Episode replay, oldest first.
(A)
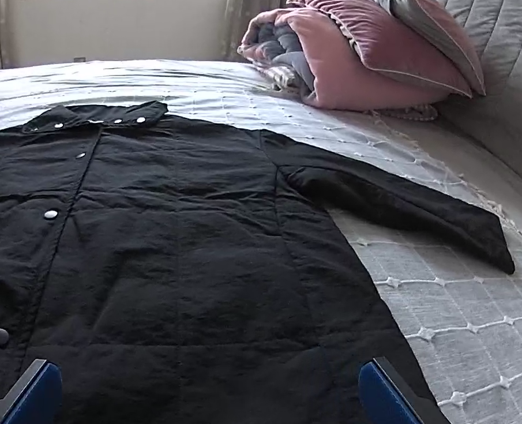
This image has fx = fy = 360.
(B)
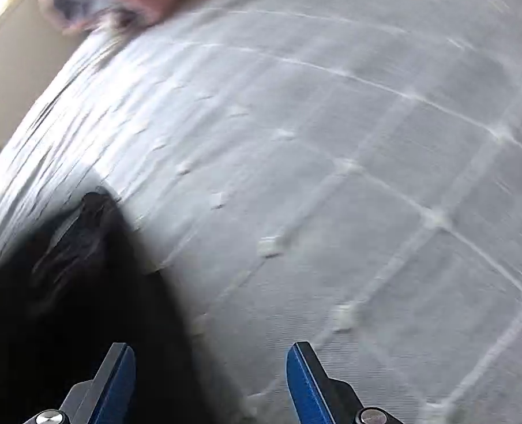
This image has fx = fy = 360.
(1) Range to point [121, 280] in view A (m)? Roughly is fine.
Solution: Looks like 0.26 m.
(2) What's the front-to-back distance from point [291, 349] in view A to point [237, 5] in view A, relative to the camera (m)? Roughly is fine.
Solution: Point [237, 5] in view A is 2.03 m farther back.
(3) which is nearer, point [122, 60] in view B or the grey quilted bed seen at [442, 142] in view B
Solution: The grey quilted bed seen at [442, 142] in view B, it seems.
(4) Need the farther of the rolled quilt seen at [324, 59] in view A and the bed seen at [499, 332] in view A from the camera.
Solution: The rolled quilt.
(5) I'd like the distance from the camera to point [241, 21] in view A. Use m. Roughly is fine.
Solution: Somewhere near 2.34 m.
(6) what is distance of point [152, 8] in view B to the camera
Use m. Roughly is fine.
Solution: 0.62 m from the camera.
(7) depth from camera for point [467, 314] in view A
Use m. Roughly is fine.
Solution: I'd estimate 0.33 m.
